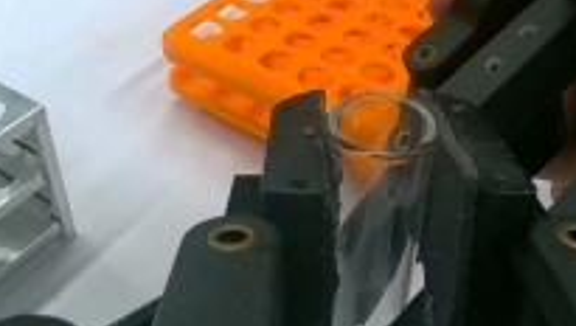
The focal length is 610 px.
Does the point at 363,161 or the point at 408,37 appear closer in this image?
the point at 363,161

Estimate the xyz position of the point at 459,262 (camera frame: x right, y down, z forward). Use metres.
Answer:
(0.023, 0.013, 0.081)

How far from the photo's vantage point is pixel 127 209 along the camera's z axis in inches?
11.45

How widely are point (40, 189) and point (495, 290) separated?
8.37 inches

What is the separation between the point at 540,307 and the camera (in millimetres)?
72

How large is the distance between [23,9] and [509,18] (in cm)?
36.0

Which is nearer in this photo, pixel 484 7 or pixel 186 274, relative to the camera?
pixel 186 274

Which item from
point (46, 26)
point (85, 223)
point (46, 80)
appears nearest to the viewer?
point (85, 223)

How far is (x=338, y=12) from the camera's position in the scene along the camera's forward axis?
33.5 cm

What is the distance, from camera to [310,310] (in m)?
0.084

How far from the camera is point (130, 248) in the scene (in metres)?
0.275

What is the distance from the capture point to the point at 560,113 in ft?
0.466

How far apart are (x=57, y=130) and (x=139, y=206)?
0.072 m

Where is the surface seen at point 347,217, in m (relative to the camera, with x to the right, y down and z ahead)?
(0.009, 0.008, 0.088)

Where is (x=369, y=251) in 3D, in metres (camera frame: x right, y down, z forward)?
(0.012, 0.013, 0.091)

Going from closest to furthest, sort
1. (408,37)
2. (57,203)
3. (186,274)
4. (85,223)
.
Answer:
(186,274)
(57,203)
(85,223)
(408,37)

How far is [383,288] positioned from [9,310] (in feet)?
0.669

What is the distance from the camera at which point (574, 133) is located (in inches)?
5.78

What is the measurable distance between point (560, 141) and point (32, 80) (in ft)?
0.985

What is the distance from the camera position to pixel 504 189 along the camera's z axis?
77 mm

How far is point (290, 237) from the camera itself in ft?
0.264

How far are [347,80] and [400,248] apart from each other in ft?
0.681

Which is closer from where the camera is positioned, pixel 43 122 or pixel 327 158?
pixel 327 158
